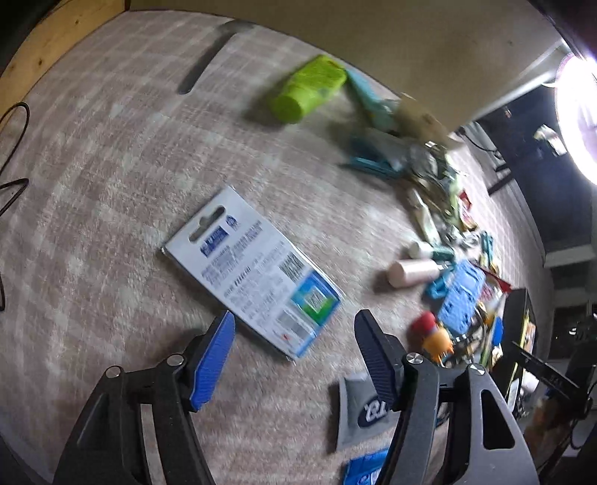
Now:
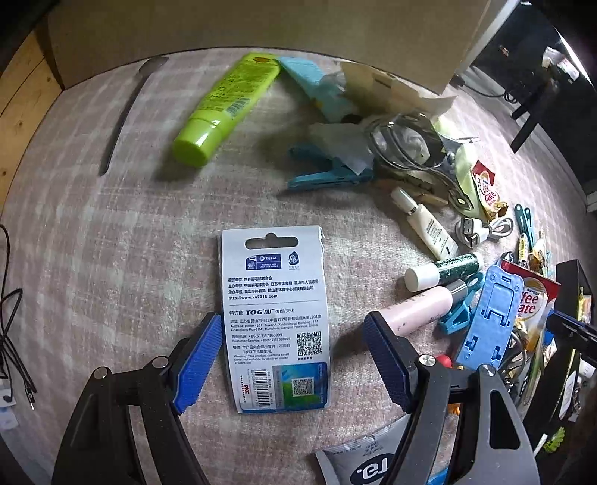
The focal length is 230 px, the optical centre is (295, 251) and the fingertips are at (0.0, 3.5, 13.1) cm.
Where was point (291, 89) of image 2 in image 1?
[352, 96]
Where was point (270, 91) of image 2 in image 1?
[338, 92]
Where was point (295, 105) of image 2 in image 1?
[354, 109]
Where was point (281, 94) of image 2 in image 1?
[344, 97]
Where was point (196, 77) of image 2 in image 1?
[279, 54]
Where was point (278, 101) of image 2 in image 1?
[342, 101]
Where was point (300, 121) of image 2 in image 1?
[356, 121]
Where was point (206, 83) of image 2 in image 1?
[289, 63]
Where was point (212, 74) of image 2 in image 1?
[293, 58]
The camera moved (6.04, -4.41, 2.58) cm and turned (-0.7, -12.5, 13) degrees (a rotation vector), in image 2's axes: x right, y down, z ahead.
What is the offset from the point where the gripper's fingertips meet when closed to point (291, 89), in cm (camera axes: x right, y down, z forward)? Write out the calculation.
In image 1: (352, 96)
Lens distortion: too large to triangulate
Depth ≈ 14.3 cm
Right of the camera ≈ -0.3 cm
Down from the camera ≈ -12.3 cm
From the fingertips = (right, down, depth) - fingertips = (-0.3, -12.3, 14.3) - (0.0, 3.5, 13.1) = (-0.3, -15.8, 1.2) cm
Would the fingertips close on that exact spot? no
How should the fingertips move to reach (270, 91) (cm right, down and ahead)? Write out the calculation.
In image 1: (338, 92)
Lens distortion: too large to triangulate
Depth ≈ 14.0 cm
Right of the camera ≈ -1.9 cm
Down from the camera ≈ -11.9 cm
From the fingertips = (right, down, depth) - fingertips = (-1.9, -11.9, 14.0) - (0.0, 3.5, 13.1) = (-1.9, -15.4, 0.9) cm
Would the fingertips close on that exact spot? no
